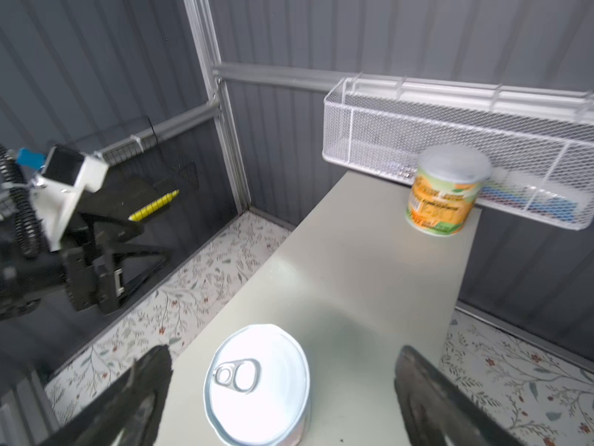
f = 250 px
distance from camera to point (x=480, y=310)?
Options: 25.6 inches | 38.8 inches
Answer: 25.6 inches
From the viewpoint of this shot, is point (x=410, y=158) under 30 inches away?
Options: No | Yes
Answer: Yes
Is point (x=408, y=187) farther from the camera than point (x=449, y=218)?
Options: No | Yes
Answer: Yes
